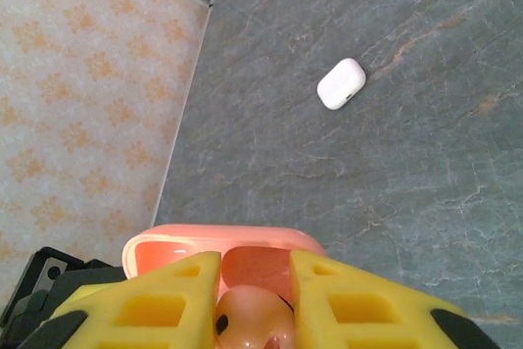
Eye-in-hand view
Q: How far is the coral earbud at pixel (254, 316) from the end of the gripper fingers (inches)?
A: That's about 0.5 in.
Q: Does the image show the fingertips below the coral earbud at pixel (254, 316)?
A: No.
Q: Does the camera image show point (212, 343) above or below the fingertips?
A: Point (212, 343) appears below the fingertips in the camera image.
